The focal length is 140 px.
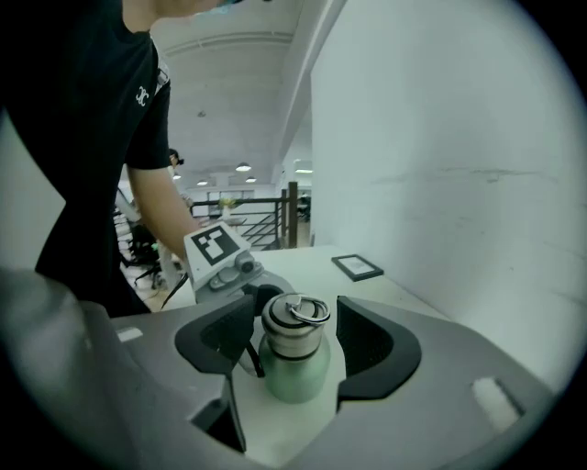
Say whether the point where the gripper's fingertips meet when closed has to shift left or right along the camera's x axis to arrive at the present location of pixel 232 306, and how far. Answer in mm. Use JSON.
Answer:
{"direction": "left", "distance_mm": 28}

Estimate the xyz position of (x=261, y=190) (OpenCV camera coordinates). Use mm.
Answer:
(-1066, -1339, 4421)

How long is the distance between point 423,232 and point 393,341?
335 mm

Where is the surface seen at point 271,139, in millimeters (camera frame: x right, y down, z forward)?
(-582, -2387, 3240)

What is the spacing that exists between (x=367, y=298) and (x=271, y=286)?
24.4 cm

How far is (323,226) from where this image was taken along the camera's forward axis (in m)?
0.825

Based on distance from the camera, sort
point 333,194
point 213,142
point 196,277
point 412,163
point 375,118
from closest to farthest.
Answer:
point 196,277, point 412,163, point 375,118, point 333,194, point 213,142

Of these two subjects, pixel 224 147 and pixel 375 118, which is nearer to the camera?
pixel 375 118

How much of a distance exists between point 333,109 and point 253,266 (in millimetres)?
851

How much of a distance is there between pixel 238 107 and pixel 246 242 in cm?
311.8

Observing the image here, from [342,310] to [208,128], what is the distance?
149.79 inches

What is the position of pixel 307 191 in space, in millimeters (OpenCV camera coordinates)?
(462, -1350, 4614)

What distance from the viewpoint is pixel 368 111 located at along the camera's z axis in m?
0.363

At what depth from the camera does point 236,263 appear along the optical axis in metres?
0.176

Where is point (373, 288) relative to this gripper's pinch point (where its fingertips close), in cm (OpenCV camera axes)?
(21.6, 9.9, 21.4)

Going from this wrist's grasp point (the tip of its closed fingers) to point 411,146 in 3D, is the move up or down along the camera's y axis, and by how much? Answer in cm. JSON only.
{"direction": "up", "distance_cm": 26.3}

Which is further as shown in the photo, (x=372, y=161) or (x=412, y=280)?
(x=372, y=161)

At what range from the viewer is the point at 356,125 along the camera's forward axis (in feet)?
1.448

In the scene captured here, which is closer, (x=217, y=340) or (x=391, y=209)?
(x=217, y=340)

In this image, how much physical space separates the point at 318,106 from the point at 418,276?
1101 mm

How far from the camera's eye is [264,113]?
2.263 metres

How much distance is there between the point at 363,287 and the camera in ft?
1.082

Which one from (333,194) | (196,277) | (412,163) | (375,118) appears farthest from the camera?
(333,194)

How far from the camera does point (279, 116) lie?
239.6cm

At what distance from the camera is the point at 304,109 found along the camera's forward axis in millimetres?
1491

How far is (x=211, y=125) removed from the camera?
2.299 m

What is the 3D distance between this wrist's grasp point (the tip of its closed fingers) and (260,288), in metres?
0.086
